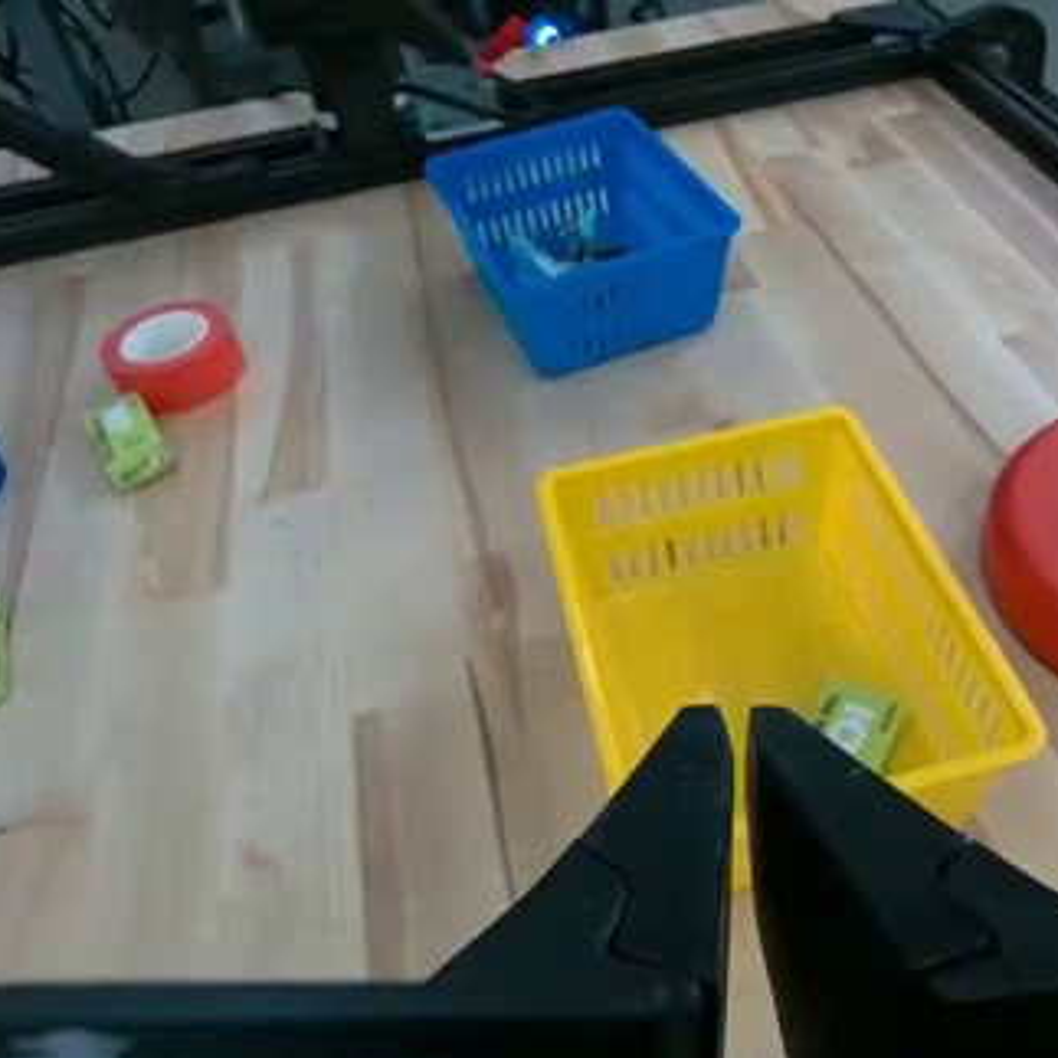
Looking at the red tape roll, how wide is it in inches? roughly 2.2 inches
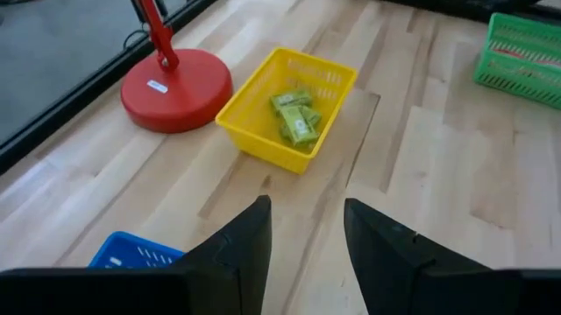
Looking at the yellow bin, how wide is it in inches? roughly 4.9 inches
